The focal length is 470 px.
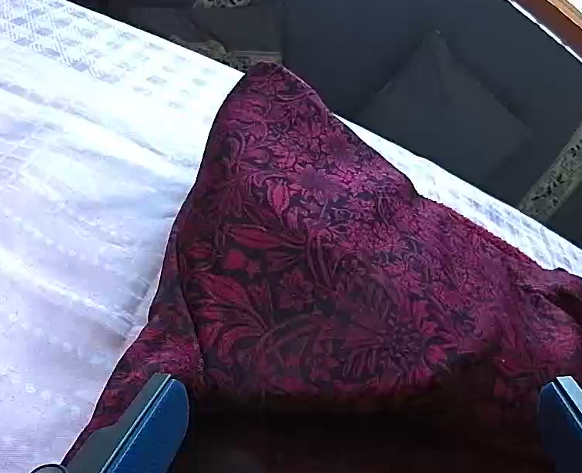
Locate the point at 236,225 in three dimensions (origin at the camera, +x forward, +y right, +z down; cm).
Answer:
(14.5, -1.7, -0.3)

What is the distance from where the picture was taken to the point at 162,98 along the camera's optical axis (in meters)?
0.300

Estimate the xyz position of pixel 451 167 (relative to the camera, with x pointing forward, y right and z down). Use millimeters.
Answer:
(1092, 383, -168)

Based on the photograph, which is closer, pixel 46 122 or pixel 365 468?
pixel 365 468

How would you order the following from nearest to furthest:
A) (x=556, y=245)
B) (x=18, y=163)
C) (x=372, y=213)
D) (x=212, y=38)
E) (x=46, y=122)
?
(x=372, y=213), (x=18, y=163), (x=46, y=122), (x=556, y=245), (x=212, y=38)

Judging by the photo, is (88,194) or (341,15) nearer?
(88,194)

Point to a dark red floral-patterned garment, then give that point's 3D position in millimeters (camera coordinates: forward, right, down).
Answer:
[344,280], at (141, 16, 13)

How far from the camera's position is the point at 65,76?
0.267m

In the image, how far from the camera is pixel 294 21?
1.049m

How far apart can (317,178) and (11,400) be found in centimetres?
12.6

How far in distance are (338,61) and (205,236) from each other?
3.383 ft

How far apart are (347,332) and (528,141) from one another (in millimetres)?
1212

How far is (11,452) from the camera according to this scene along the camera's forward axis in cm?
10.8

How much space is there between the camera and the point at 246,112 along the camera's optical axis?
0.185 metres

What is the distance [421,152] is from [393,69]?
0.698 feet

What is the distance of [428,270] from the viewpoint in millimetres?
162

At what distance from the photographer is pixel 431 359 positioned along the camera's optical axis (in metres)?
0.139

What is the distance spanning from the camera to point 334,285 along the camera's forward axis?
14.0cm
